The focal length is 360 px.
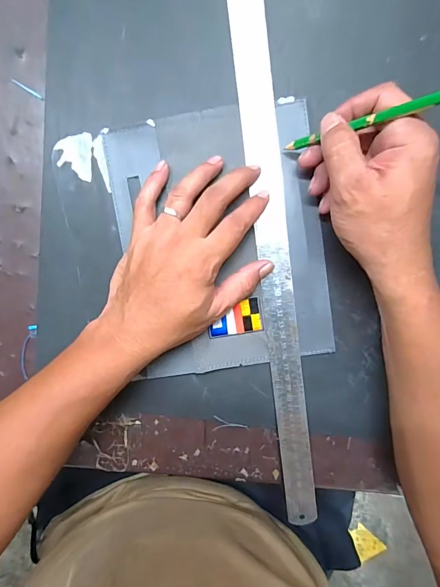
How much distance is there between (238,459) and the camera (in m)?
0.338

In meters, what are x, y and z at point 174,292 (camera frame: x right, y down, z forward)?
(-0.035, 0.001, 0.271)

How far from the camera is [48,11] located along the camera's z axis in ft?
1.017

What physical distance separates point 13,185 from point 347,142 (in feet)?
0.909

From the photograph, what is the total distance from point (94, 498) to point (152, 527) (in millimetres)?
154

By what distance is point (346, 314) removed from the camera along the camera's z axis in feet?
1.061

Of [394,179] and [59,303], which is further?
[59,303]

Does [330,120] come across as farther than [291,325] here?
No

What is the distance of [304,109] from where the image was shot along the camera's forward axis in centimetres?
31.0

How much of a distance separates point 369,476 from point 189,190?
31.5 cm

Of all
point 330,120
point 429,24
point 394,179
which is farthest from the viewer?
point 429,24

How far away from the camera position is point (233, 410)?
0.332 metres

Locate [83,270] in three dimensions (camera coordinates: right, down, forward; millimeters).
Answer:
(-123, -20, 323)

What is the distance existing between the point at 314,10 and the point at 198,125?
5.06 inches

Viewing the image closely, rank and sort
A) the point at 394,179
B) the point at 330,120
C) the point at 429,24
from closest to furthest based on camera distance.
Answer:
the point at 394,179 < the point at 330,120 < the point at 429,24

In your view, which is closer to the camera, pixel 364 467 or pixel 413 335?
pixel 413 335

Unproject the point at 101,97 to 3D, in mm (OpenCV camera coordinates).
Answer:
(-100, -163, 311)

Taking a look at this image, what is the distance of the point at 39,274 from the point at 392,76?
0.347 meters

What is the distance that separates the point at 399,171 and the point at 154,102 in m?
0.204

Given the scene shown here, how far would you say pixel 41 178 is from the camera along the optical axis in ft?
1.045

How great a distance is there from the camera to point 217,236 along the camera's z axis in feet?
0.907

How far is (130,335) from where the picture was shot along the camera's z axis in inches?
10.81

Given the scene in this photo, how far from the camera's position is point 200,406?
1.091 ft
